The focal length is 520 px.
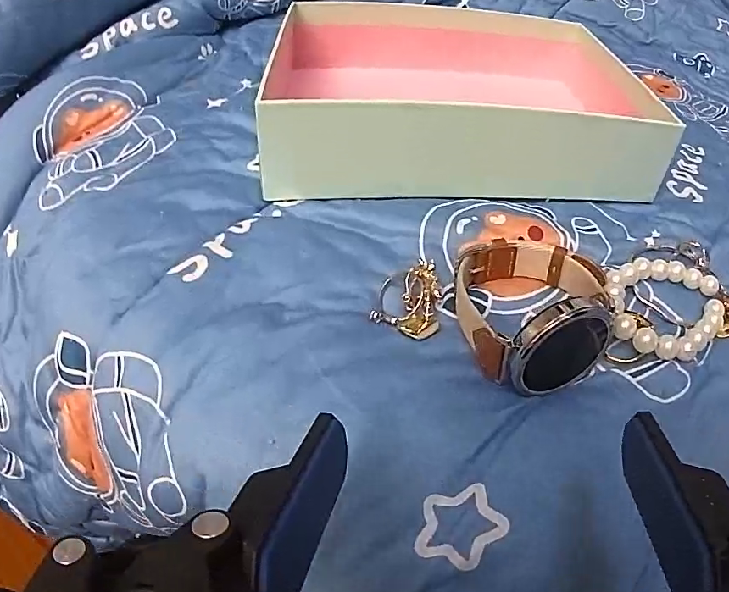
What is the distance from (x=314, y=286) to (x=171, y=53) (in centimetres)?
23.2

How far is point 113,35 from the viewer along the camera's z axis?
30.2cm

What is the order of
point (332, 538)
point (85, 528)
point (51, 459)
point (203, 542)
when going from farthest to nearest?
point (85, 528), point (51, 459), point (332, 538), point (203, 542)

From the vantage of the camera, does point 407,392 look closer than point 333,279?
Yes

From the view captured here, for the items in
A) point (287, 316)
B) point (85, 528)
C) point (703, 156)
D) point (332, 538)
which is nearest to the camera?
point (332, 538)

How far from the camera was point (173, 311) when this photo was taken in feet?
0.601

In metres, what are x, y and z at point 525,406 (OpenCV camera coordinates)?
(0.051, 0.036, 0.160)

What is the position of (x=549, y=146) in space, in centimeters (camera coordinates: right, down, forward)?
(8.1, -6.7, 21.6)

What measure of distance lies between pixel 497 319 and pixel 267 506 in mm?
127

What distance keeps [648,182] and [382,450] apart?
191 millimetres

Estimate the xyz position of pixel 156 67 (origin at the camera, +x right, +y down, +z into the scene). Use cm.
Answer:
(-14.3, -14.4, 30.0)

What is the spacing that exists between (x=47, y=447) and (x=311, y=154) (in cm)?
18.1

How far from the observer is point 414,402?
0.160 metres

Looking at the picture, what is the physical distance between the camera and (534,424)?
154 mm

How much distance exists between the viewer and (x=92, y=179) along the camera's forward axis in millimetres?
230

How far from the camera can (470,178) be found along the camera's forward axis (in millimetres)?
227

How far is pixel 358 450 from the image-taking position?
150 mm

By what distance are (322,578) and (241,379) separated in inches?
2.63

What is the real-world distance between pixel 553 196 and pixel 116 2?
32.5 centimetres

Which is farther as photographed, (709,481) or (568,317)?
(568,317)

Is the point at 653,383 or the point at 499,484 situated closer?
the point at 499,484

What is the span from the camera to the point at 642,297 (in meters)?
0.197

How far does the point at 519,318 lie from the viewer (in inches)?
7.43
